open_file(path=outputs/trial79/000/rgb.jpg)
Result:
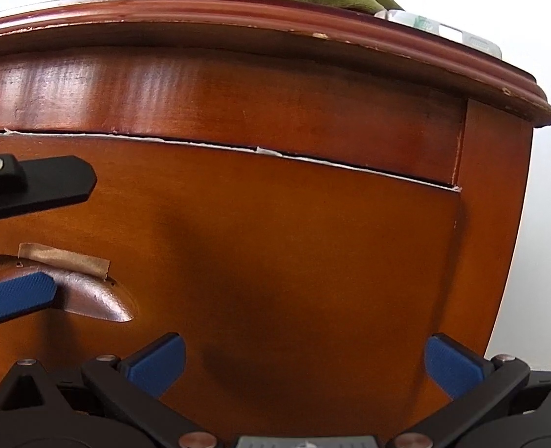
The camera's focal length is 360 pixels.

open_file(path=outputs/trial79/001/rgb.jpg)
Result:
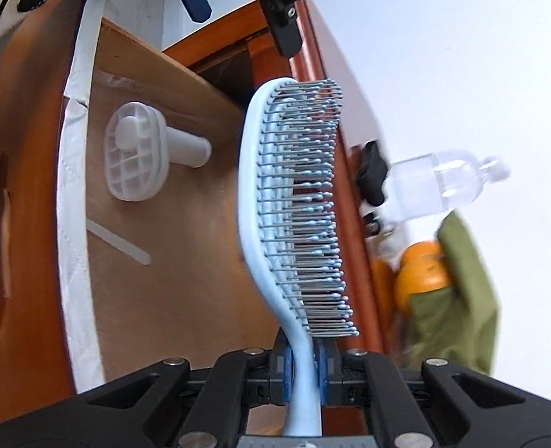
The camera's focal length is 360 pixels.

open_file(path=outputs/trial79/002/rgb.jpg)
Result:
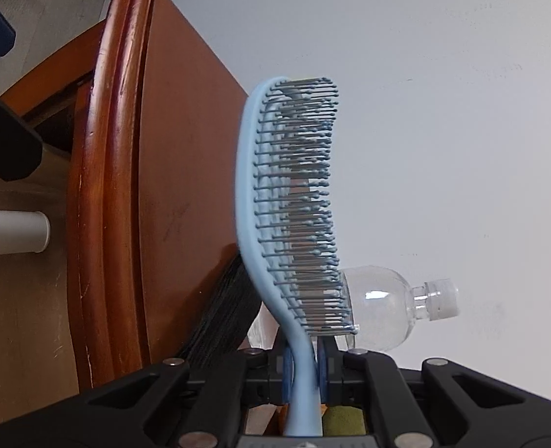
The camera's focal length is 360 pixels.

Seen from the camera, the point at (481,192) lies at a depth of fifty-one centimetres.
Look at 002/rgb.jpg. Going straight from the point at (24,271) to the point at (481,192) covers sixty-one centimetres.
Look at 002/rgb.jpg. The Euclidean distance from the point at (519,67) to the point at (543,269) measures thirty-eight centimetres.
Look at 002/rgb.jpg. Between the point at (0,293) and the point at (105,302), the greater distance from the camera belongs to the point at (0,293).
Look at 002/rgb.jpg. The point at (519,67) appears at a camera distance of fifty-one centimetres.
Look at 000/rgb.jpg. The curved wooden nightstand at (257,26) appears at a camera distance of fourteen centimetres.
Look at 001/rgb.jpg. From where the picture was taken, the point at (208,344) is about thirty-four centimetres away.
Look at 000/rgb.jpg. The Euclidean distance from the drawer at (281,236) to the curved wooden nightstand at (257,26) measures nine centimetres.
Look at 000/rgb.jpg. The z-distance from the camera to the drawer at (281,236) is sixteen centimetres.
